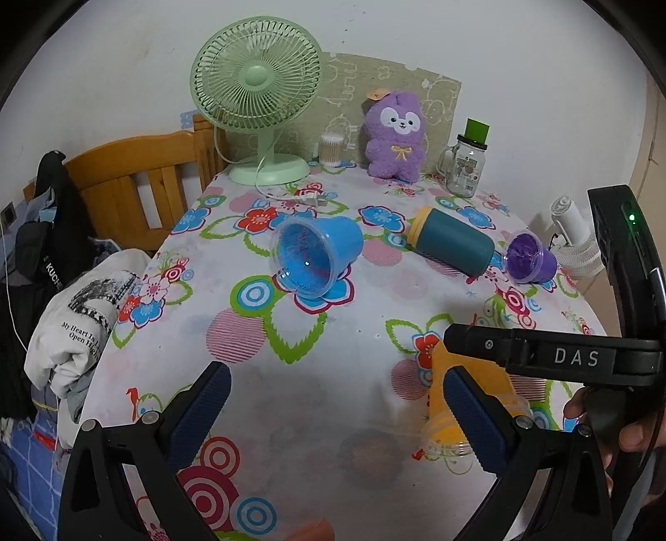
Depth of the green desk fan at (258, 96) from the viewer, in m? Somewhere near 0.297 meters.
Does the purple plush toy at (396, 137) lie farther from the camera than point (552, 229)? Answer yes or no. No.
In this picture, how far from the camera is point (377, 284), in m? 0.277 meters, roughly.
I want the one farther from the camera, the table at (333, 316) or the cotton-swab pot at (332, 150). It's the cotton-swab pot.
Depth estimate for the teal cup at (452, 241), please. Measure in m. The teal cup at (452, 241) sits about 0.283 meters away.
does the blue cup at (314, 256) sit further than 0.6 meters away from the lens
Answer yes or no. No.
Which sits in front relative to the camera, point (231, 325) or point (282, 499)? The nearer one is point (282, 499).
